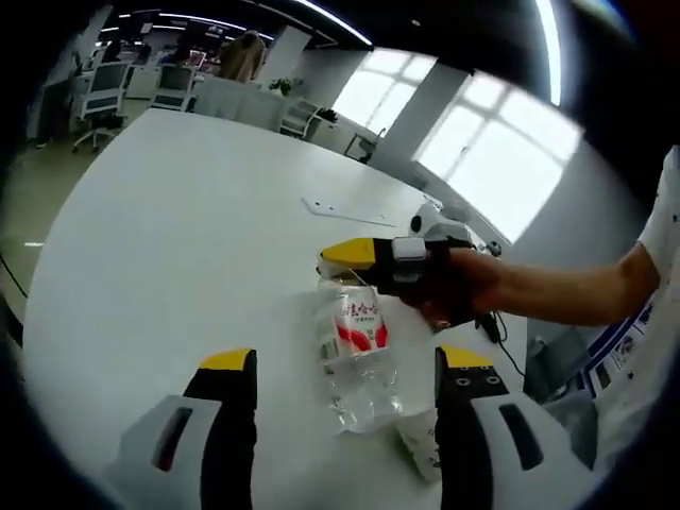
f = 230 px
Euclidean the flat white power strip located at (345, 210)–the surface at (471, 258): 13.6 inches.
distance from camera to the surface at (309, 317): 9.3 inches.
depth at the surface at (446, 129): 97.1 inches.
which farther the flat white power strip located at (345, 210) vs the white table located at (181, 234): The flat white power strip.
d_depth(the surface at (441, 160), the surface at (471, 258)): 93.0 inches.
